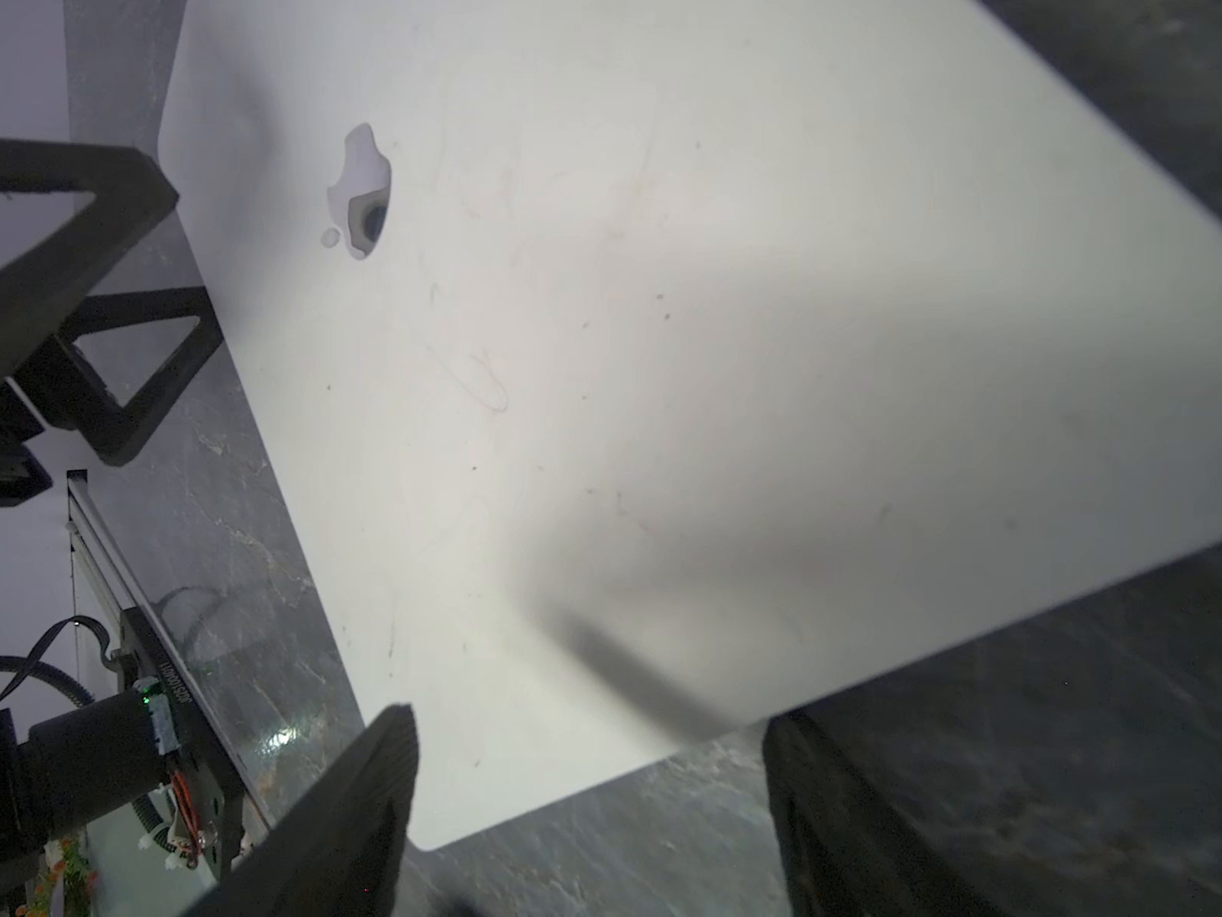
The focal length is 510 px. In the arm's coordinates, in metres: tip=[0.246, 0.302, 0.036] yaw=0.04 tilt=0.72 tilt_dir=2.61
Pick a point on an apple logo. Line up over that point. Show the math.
Apple logo: pixel (360, 192)
Where the gripper would land: (640, 693)
Offset right in the picture ≈ -0.087 m
Offset up in the picture ≈ 0.111 m
Picture right, in the arm's axes = (cos(yaw), sin(yaw)) = (cos(0.04), sin(0.04)) = (0.999, 0.040)
Picture up, in the arm's axes = (-sin(yaw), cos(yaw)) = (-0.040, 0.999)
Move = offset right × picture right + offset up × picture up = -0.087 × (0.999, 0.040) + 0.111 × (-0.040, 0.999) = (-0.091, 0.107) m
New position = tip + move = (0.246, 0.302) + (-0.091, 0.107) = (0.155, 0.409) m
Length of the move = √((-0.091)² + 0.107²) = 0.140 m
Already lined up (within 0.02 m)? 0.140 ≥ 0.02, so no
